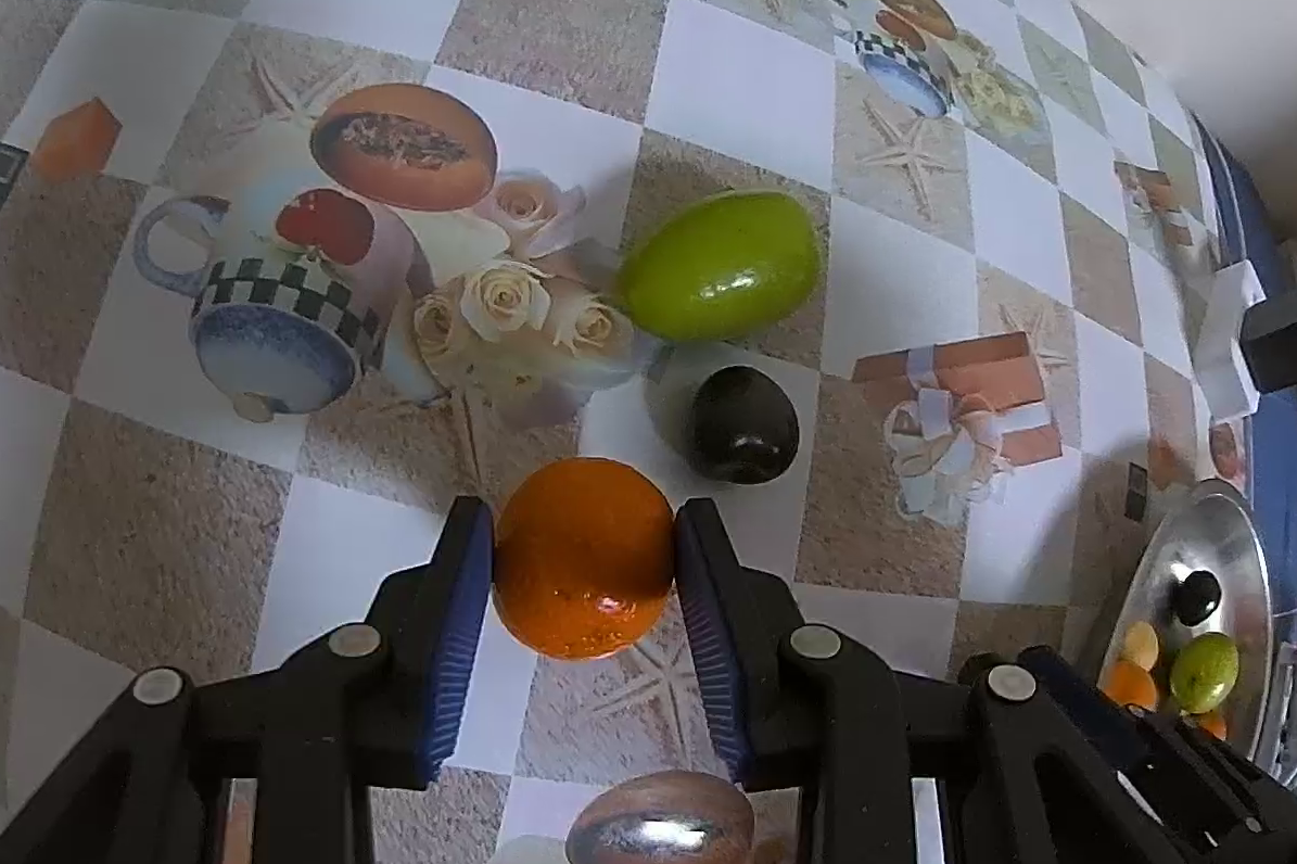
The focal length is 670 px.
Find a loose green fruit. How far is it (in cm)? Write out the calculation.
Pixel: (722, 266)
Endpoints: (692, 204), (745, 337)
Apparent span = sqrt((745 - 692)**2 + (337 - 204)**2) = 143 px
Real span ~ 3.5 cm
Depth = focal length * real span / apparent span = 670 * 3.5 / 143 = 16.4 cm
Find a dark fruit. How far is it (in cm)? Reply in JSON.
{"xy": [744, 423], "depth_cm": 15.2}
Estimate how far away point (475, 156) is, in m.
0.179
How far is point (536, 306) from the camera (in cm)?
17.1
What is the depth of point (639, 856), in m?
0.135
